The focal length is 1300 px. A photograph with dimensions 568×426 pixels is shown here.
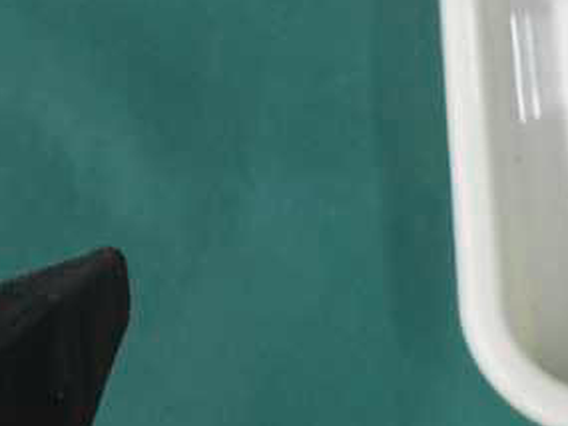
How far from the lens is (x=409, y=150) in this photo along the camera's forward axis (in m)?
0.35

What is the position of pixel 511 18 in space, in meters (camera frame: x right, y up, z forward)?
(0.065, 0.056, 0.367)

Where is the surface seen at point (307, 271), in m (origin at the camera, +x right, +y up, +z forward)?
(0.006, -0.015, 0.331)

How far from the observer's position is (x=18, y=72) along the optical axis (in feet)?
1.16

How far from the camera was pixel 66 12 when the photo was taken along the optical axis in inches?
14.34

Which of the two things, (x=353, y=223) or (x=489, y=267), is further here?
(x=353, y=223)

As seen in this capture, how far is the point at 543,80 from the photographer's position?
35.9cm

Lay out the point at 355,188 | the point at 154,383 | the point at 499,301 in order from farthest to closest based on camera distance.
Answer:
the point at 355,188 → the point at 154,383 → the point at 499,301

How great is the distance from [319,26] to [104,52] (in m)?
0.06

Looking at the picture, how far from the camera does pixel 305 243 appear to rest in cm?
33.4

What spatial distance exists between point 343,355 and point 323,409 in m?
0.01

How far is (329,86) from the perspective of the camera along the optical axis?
35.8cm

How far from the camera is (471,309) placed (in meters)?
0.29

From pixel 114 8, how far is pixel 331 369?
122mm

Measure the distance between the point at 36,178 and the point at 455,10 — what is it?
0.12m

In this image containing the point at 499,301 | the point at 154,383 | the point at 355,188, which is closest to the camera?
the point at 499,301

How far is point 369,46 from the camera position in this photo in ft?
1.20

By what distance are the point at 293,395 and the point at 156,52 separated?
10.6 cm

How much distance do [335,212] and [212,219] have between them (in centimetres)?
3.2

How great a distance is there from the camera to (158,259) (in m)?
0.33

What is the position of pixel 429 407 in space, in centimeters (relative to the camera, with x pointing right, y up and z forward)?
(3.6, -4.8, 31.5)

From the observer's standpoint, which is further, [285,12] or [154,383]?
[285,12]

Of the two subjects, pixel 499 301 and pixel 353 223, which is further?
pixel 353 223
